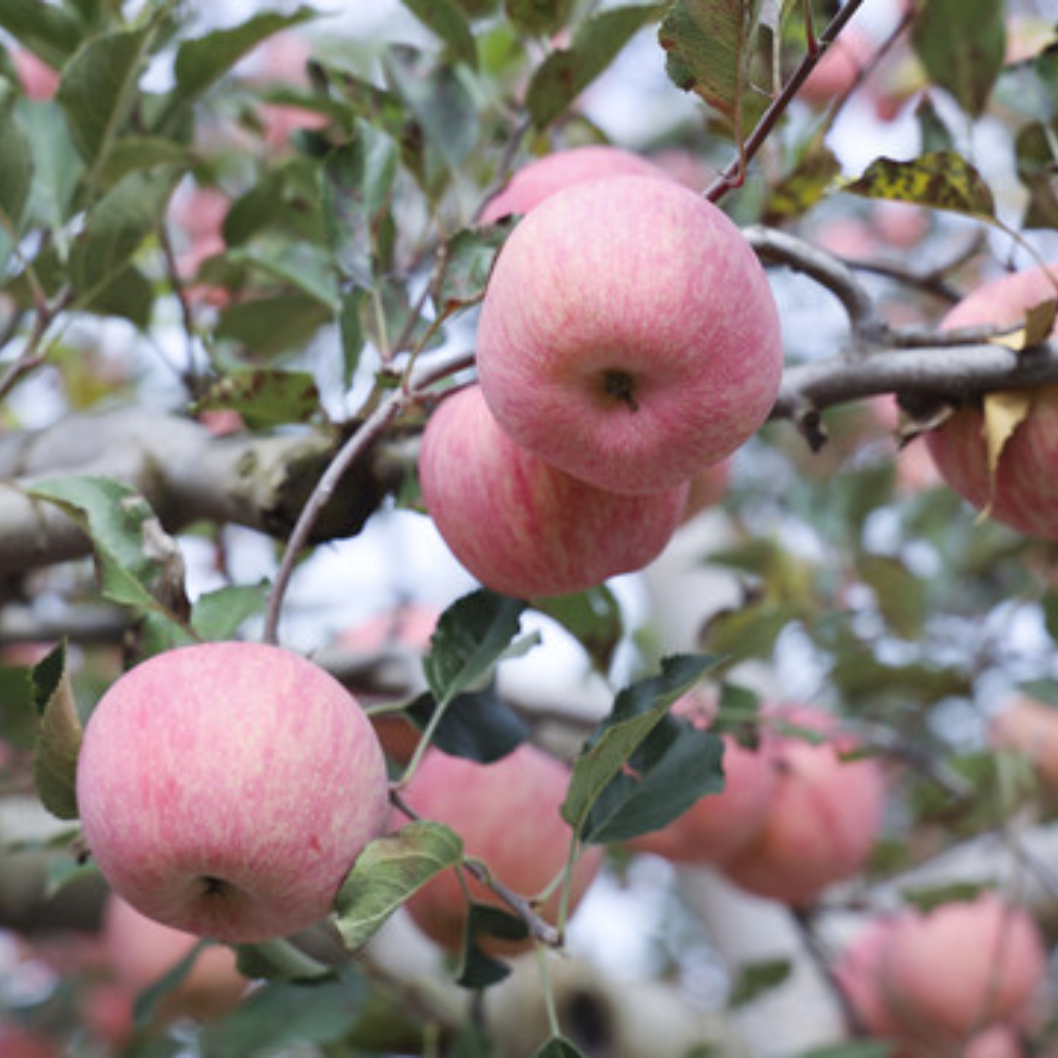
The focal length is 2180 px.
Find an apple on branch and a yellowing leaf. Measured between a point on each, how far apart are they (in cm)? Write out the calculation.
Apple on branch: at (630, 336), depth ≈ 54.4 cm
Yellowing leaf: at (1000, 430), depth ≈ 63.4 cm
Difference across the image ≈ 11.3 cm
Depth difference = 63.4 - 54.4 = 9.0 cm
Distance = √(difference across the image² + depth difference²) = √(11.3² + 9.0²) = 14.4 cm
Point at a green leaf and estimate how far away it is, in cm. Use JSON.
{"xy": [618, 750], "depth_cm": 60.1}
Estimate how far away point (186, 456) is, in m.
0.76
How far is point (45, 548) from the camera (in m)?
0.70
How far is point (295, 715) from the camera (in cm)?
56.2
